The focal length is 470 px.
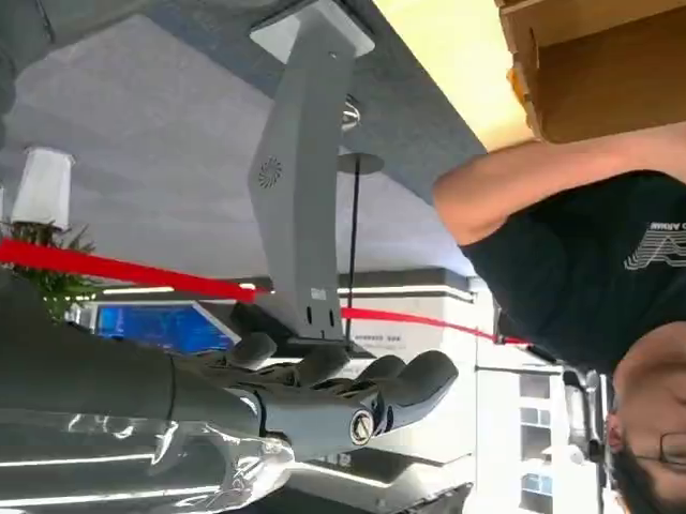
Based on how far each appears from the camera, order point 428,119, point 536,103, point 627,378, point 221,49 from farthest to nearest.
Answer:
point 428,119 > point 221,49 > point 627,378 > point 536,103

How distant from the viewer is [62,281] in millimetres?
2632

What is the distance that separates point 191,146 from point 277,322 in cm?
163.0

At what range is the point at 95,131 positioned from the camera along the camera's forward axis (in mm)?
2338

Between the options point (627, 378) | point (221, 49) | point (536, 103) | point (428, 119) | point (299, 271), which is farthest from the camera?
point (428, 119)

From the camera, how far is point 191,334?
7.54 metres

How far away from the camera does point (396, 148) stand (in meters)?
2.41

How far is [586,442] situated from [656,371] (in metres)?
1.32

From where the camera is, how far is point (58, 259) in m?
1.04

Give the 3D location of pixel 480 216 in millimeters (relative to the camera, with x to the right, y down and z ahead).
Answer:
(186, -55, 647)

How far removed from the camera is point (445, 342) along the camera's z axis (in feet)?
18.39

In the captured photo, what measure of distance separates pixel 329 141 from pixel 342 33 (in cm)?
35.7

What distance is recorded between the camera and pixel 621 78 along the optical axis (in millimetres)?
262

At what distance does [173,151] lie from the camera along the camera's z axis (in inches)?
101.79

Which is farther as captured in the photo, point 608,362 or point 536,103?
point 608,362

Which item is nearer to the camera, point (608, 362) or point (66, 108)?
point (608, 362)

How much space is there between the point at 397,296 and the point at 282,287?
15.912 feet

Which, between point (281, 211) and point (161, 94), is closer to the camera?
point (281, 211)

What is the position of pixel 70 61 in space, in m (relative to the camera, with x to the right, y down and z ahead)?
(-1.060, -0.761, 1.717)

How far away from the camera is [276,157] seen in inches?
54.07

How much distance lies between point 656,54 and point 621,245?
60.2 cm

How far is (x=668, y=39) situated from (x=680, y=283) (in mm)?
670

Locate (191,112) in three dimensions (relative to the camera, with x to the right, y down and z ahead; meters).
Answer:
(-0.710, -0.673, 2.116)
